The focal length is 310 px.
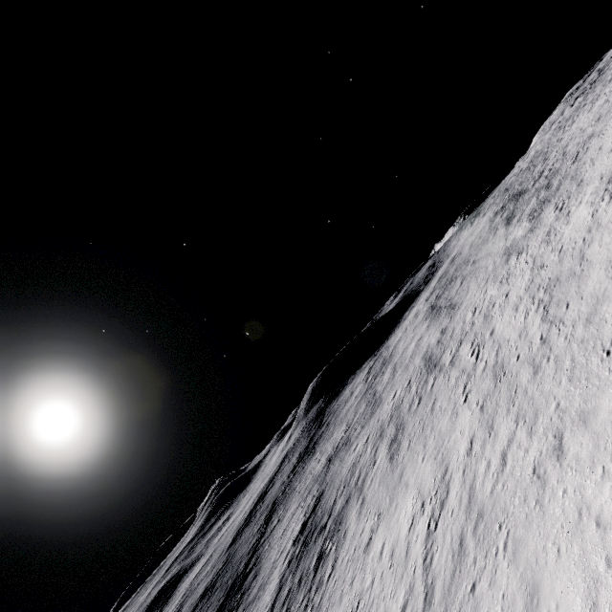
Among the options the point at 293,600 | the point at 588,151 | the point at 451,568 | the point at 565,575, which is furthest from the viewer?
the point at 293,600

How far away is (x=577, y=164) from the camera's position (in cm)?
2292

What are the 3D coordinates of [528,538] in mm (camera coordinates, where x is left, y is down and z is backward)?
(-6187, 6480, -8516)

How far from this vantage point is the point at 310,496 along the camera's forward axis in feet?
131

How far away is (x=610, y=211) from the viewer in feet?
43.8

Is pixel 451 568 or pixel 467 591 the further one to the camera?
pixel 451 568

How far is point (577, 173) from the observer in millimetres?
21516

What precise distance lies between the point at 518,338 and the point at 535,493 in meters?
8.33

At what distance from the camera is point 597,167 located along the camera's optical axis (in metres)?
18.2

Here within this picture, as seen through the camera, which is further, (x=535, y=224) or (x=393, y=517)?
(x=535, y=224)

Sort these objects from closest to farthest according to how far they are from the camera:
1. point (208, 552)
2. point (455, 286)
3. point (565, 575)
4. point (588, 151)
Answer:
point (565, 575) → point (588, 151) → point (455, 286) → point (208, 552)

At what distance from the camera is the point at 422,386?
2681 centimetres

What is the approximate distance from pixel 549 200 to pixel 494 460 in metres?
22.2

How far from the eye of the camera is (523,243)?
2362 cm

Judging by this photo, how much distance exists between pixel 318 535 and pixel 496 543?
25166 mm

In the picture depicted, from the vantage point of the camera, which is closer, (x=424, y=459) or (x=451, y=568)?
(x=451, y=568)

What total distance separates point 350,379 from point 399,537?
61.3m

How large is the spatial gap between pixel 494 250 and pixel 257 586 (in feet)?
153

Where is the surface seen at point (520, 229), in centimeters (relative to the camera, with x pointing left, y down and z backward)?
(-1892, -670, -2697)

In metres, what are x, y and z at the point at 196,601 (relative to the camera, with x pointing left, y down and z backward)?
(18.81, 50.84, -52.56)

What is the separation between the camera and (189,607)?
175 feet

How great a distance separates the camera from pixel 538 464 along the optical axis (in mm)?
9508

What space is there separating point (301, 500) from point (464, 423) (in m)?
34.4
